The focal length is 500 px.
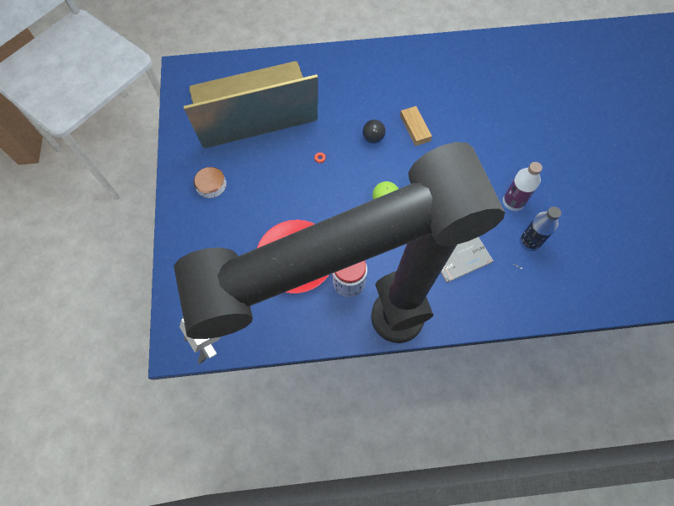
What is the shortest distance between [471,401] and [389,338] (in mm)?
723

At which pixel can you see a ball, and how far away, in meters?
(373, 131), 1.403 meters

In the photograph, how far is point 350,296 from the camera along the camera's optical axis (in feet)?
4.138

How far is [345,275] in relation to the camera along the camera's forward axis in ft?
3.858

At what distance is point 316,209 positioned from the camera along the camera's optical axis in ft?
4.508

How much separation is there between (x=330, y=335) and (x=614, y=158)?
0.962m

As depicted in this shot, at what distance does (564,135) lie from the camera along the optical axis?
57.69 inches

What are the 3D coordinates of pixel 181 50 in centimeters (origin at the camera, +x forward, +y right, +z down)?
(240.6, -74.9, -97.6)

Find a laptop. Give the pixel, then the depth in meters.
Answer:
[252, 104], 1.313 meters

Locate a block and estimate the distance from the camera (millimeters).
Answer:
(415,126), 1451 millimeters

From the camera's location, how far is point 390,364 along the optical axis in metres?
1.803

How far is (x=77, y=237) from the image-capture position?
2015 millimetres

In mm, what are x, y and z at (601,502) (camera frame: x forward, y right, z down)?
(1623, 858, 809)

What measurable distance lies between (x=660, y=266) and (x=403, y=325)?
0.736 metres

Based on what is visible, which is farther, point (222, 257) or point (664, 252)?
point (664, 252)

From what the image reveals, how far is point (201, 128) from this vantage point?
1350 mm

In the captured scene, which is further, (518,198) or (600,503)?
(600,503)

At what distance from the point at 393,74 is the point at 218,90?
1.785 feet

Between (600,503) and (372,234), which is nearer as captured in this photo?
(372,234)

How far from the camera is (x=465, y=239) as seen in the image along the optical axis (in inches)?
28.30

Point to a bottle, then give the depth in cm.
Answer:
(522, 187), 126.4 cm
